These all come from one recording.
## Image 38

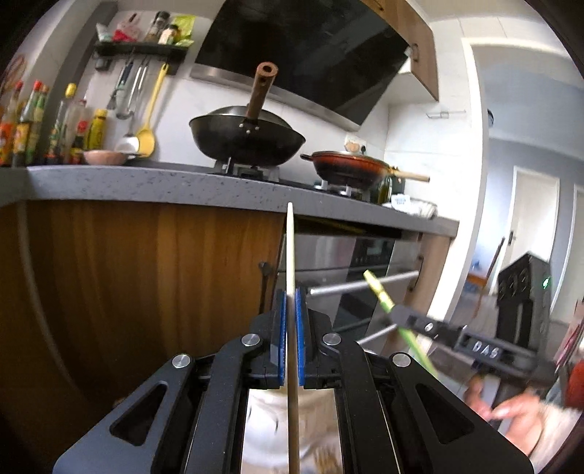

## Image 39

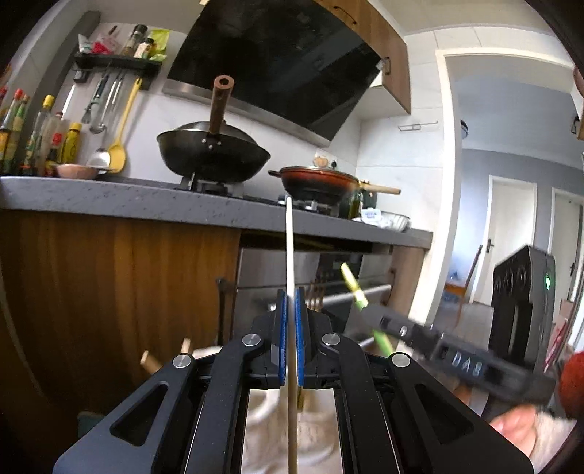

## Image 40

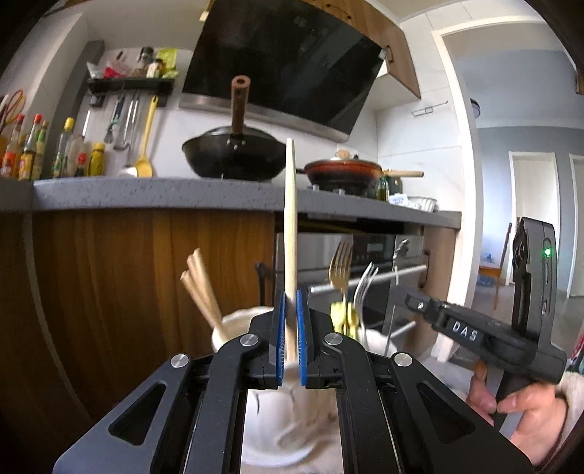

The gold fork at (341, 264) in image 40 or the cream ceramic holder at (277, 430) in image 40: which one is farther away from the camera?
The gold fork.
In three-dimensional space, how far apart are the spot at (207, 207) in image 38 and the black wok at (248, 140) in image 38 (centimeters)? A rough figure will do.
28 centimeters.
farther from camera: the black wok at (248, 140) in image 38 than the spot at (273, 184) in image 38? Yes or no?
Yes.
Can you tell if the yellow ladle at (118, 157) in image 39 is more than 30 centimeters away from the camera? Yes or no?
Yes.
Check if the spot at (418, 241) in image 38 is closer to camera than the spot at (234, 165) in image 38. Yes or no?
No.
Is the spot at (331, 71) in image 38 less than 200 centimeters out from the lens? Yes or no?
Yes.
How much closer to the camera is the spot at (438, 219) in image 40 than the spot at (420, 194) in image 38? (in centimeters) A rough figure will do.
40 centimeters.
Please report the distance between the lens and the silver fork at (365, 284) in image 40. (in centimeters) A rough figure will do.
25 centimeters.
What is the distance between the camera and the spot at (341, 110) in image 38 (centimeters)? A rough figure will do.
99 centimeters.
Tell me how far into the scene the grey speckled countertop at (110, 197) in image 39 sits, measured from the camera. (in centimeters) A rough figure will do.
22 centimeters.
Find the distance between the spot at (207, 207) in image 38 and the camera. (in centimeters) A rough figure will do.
33 centimeters.
